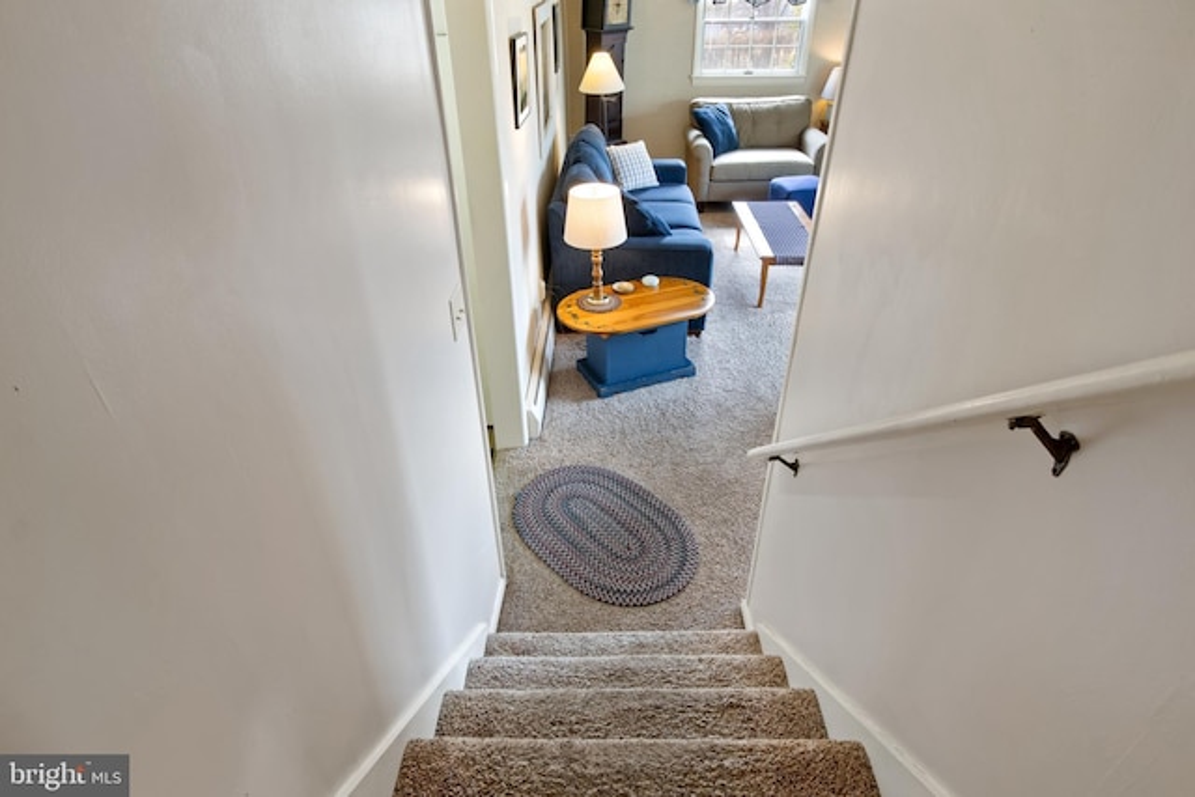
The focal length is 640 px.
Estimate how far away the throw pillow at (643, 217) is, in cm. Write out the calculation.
Endpoints: (621, 195), (670, 234)
True span ~ 39.6 cm
Apparent span = sqrt((670 - 621)**2 + (234 - 195)**2) = 63 px
Depth = focal length * true span / apparent span = 640 * 39.6 / 63 = 402.3 cm
